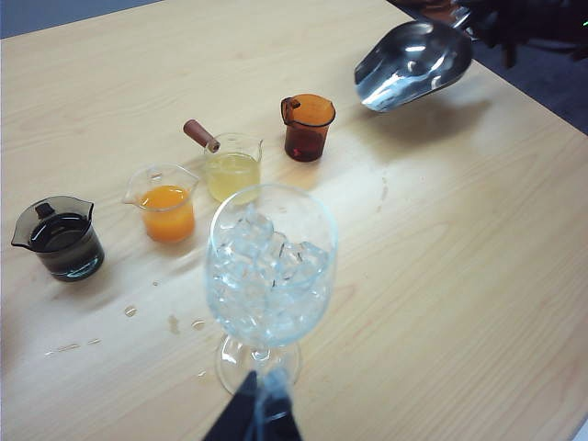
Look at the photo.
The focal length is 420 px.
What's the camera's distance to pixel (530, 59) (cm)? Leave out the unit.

217.8

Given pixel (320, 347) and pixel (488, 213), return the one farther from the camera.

pixel (488, 213)

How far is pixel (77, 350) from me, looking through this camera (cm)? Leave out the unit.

35.7

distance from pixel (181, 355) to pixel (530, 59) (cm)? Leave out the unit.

242.6

